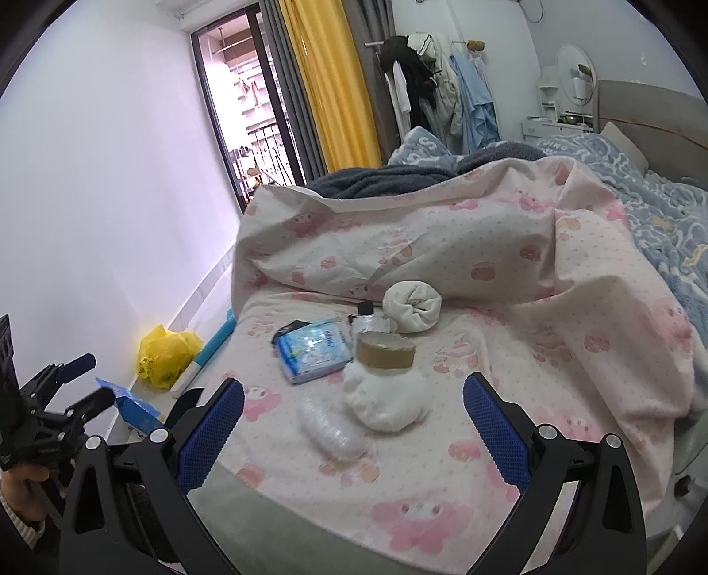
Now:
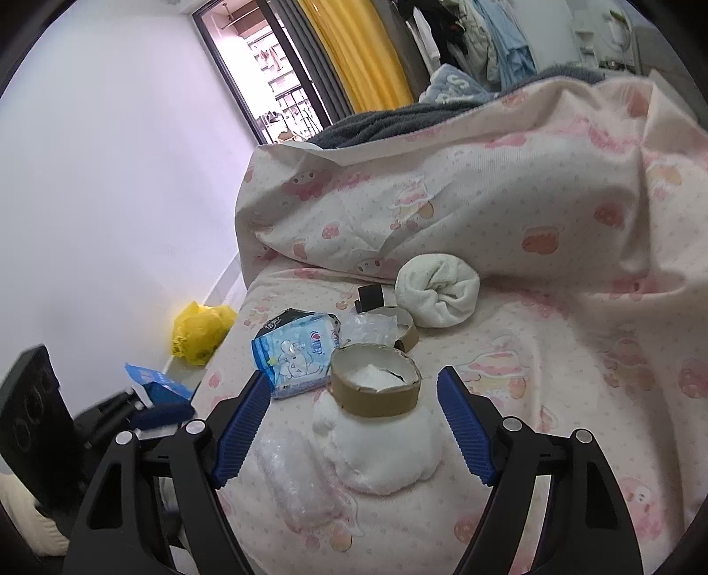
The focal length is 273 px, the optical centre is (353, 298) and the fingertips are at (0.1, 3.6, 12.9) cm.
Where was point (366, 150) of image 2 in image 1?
[360, 203]
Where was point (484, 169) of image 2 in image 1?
[448, 224]
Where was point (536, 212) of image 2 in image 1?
[481, 253]
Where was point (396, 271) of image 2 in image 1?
[382, 293]
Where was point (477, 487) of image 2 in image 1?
[457, 422]
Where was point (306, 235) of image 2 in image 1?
[305, 265]
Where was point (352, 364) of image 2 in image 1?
[373, 339]
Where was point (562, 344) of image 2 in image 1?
[502, 338]
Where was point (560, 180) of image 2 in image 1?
[498, 232]
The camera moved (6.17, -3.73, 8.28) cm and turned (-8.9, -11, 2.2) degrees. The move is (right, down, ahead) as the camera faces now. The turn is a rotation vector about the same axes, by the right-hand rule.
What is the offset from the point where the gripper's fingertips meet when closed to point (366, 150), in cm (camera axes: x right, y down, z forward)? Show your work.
Same point in image 1: (360, 203)
Lens distortion: significant, but it mostly cancels in the depth
With the camera's turn undone = (360, 203) rotated by (8.9, 11, -2.2) degrees = (411, 148)
Parallax in x = 411 - 366 = 45 px
Pixels from centre = 411 - 353 = 58 px
Depth = (focal length * move right - pixels from centre * move ahead) / parallax = (273 * 6.17 - 58 * 8.28) / 45 = (1684.41 - 480.24) / 45 = 1204.17 / 45 = 26.8 cm
Right of the camera ≈ 1.4 cm
Down from the camera ≈ -16.4 cm
From the fingertips = (right, down, depth) - fingertips = (1.4, -16.4, 26.8) - (0.1, 3.6, 12.9) = (1.3, -20.0, 13.9) cm
Between the fingers? no
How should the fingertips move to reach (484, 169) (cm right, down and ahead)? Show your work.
Same point in image 1: (448, 224)
Lens distortion: too large to triangulate
Estimated depth ≈ 17.0 cm
Right of the camera ≈ 9.8 cm
Down from the camera ≈ -9.7 cm
From the fingertips = (right, down, depth) - fingertips = (9.8, -9.7, 17.0) - (0.1, 3.6, 12.9) = (9.7, -13.3, 4.1) cm
Between the fingers? no
